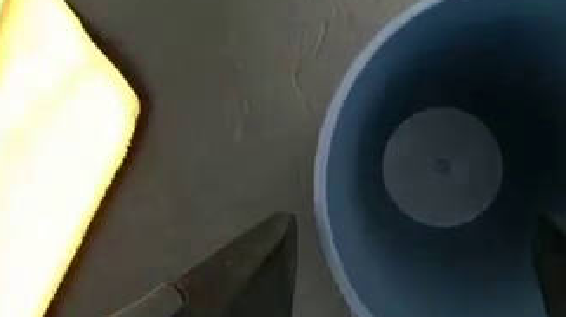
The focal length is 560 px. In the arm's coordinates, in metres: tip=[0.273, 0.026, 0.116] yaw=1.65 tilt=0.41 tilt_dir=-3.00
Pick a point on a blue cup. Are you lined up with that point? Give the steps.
Blue cup: at (533, 103)
Where the gripper would land: (395, 196)
Gap right in the picture ≈ 0.043 m
Gap up in the picture ≈ 0.033 m
Picture right, in the arm's axes = (cos(yaw), sin(yaw)) = (cos(1.65), sin(1.65)) = (-0.079, 0.997)
Picture up, in the arm's axes = (-sin(yaw), cos(yaw)) = (-0.997, -0.079)
Move = gap right * picture right + gap up * picture up = 0.043 * (-0.079, 0.997) + 0.033 * (-0.997, -0.079) = (-0.036, 0.040) m
New position = tip + move = (0.273, 0.026) + (-0.036, 0.040) = (0.237, 0.066) m
Distance to move = sqrt((-0.036)^2 + 0.040^2) = 0.054 m
Lined up (within 0.02 m)? 0.054 >= 0.02, so no
